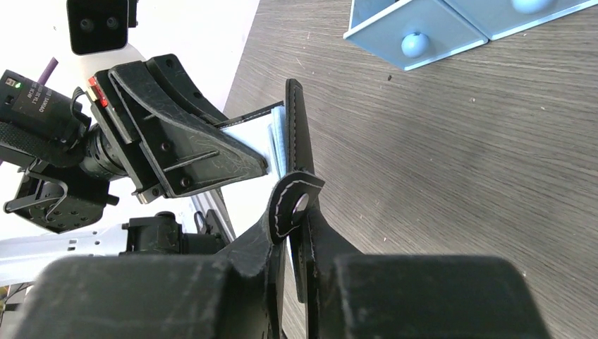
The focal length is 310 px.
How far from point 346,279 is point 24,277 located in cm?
50.9

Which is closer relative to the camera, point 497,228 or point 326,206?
point 497,228

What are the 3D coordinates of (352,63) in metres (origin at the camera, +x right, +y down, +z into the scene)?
(0.058, -0.119, 0.339)

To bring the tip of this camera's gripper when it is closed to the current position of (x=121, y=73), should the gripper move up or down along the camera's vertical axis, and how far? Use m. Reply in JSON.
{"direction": "up", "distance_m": 0.080}

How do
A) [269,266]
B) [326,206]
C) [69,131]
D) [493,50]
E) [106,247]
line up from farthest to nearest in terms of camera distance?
[106,247]
[326,206]
[69,131]
[493,50]
[269,266]

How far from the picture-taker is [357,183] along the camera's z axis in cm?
30.2

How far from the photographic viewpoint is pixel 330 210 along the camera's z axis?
12.89 inches

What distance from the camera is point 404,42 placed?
227mm

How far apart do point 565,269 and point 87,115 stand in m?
0.38

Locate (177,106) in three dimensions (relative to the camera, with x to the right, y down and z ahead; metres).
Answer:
(-0.085, -0.044, 0.210)

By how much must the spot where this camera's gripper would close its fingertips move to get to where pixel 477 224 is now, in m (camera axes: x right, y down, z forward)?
(0.123, 0.020, 0.056)

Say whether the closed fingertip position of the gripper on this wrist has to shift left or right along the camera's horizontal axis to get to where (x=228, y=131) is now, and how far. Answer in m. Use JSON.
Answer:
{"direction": "left", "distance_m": 0.045}

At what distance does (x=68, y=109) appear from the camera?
0.25 meters

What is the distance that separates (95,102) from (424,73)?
0.26m

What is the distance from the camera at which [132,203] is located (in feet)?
2.18

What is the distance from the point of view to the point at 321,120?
14.49 inches

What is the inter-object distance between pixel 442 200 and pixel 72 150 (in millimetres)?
307

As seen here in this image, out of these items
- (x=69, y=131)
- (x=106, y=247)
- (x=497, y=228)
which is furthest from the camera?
(x=106, y=247)

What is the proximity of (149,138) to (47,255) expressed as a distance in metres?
0.31

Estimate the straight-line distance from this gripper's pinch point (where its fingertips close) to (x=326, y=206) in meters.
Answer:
0.19

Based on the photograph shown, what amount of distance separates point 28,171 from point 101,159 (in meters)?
0.07

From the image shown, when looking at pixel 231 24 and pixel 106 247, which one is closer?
pixel 106 247

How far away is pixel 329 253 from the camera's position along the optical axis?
0.08 metres

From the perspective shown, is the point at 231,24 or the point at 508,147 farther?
the point at 231,24

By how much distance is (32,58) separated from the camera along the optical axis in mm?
532

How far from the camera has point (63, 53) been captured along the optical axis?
0.657 ft

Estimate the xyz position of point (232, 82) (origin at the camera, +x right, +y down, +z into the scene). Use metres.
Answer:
(-0.146, -0.188, 0.650)
